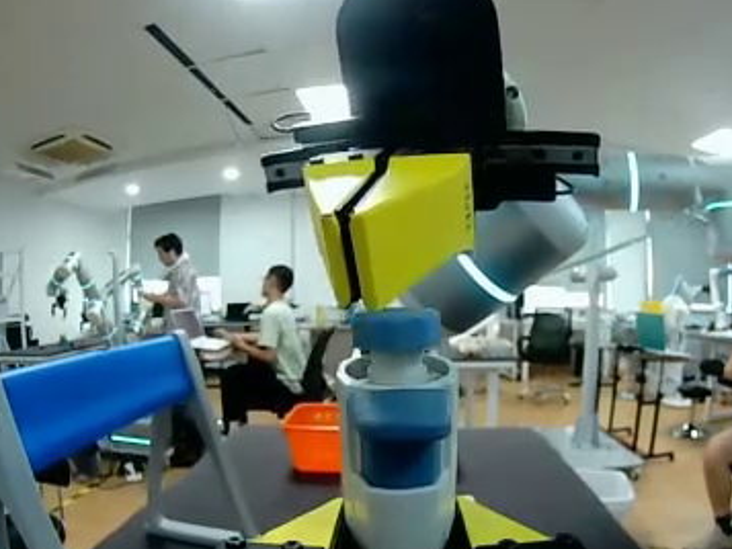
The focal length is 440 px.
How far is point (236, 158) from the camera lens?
439.5 centimetres

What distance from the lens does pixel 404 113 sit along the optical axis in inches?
6.78

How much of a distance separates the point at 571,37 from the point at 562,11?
30.6 centimetres

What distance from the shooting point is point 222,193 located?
19.402 feet

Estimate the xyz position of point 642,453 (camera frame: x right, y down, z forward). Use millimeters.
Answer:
(1816, 1125, 2258)

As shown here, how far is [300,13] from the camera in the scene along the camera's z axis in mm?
2134

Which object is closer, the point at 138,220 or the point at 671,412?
the point at 671,412

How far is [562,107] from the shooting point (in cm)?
326.2

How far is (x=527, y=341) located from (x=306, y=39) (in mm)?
3505

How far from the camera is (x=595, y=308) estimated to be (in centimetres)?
239.6

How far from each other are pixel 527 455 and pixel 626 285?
18.613 ft

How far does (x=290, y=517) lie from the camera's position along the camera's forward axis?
0.534 metres

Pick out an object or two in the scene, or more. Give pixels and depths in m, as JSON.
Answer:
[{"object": "blue-barred pipette stand", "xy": [95, 402], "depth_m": 0.291}]

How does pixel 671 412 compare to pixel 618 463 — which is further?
pixel 671 412

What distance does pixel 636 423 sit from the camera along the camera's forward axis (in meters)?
2.246

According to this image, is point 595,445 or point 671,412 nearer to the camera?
point 595,445

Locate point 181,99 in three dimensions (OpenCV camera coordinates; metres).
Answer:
(-1.451, -1.420, 3.031)

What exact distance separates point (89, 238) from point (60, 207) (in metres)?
0.754
